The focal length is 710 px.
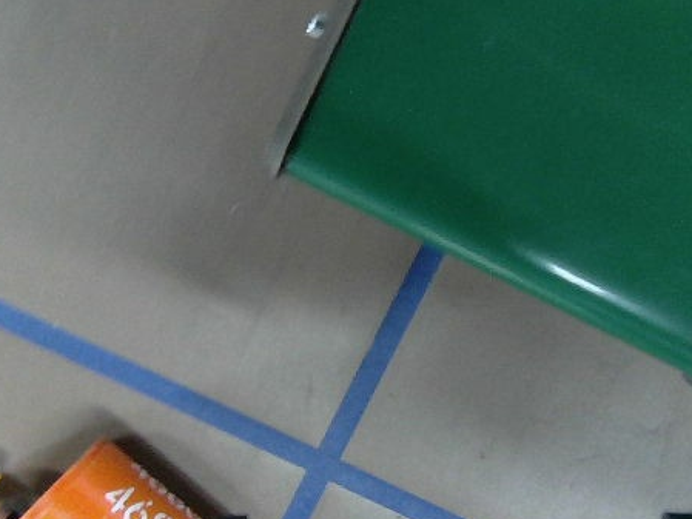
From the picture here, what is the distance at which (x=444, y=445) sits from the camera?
0.283m

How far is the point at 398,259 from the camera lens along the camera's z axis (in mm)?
278

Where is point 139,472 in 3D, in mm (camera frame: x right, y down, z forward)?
(-79, 82, 280)

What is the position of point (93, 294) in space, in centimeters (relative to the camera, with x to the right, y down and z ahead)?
(-9.6, 1.4, 28.1)

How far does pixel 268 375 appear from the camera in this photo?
0.282 metres

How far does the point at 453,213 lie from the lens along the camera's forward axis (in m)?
0.217

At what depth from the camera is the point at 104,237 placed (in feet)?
0.917

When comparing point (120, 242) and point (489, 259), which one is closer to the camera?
point (489, 259)

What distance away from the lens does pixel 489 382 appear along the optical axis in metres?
0.281

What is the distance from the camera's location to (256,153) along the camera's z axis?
277mm

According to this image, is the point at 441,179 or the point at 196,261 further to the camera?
the point at 196,261

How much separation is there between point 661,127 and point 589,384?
11.6 cm

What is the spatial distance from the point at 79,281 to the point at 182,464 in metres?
0.081

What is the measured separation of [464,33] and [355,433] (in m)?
0.158

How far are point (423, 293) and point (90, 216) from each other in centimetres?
13.0

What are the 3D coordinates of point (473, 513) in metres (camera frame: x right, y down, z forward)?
(0.052, 0.103, 0.285)

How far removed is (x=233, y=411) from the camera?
0.283 m

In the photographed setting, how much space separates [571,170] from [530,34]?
0.042 m

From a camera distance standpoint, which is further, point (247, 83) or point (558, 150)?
point (247, 83)

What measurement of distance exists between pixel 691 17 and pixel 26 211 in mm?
241

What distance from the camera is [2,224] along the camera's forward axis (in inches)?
11.00
